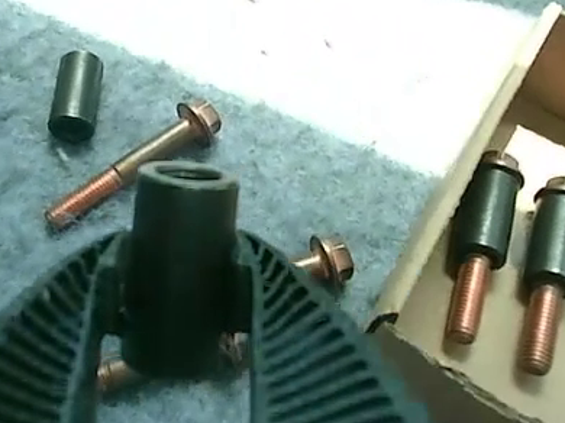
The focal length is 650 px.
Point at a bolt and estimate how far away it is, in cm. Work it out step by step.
Position in the image: (197, 125)
Edge pixels: (52, 204), (216, 111)
Span in the image = sqrt((216 - 52)**2 + (204 - 111)**2) = 189 px
Real span ~ 7.0 cm
Distance = focal length * real span / span in the image = 650 * 7.0 / 189 = 24.1 cm
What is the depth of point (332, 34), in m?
0.305
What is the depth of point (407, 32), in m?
0.309
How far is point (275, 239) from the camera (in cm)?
23.7
